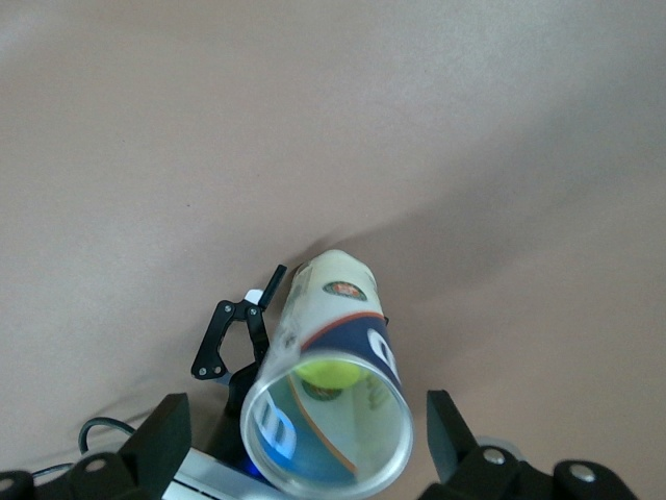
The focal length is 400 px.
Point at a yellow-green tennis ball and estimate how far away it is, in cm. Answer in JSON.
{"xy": [331, 374], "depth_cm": 23.5}
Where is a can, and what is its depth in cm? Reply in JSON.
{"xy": [327, 426], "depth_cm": 22.0}
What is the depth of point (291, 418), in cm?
21.6
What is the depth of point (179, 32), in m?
0.329
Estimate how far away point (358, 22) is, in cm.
32.5
